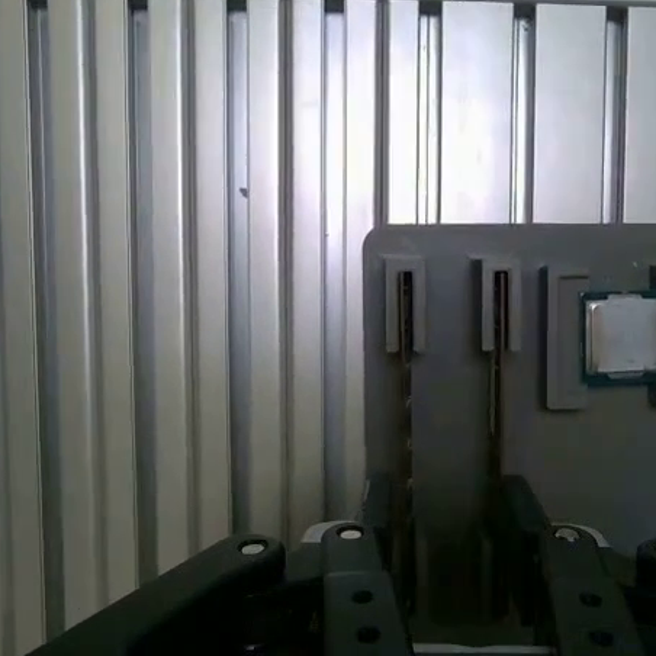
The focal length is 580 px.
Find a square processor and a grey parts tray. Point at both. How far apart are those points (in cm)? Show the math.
Square processor: pixel (626, 343), depth ≈ 22.6 cm
Grey parts tray: pixel (639, 463), depth ≈ 24.2 cm
Difference across the image ≈ 5.3 cm
Depth difference = 24.2 − 22.6 = 1.6 cm
Distance = √(difference across the image² + depth difference²) = √(5.3² + 1.6²) = 5.5 cm
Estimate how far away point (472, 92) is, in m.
0.238
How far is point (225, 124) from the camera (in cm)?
23.5
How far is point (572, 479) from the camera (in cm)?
24.1
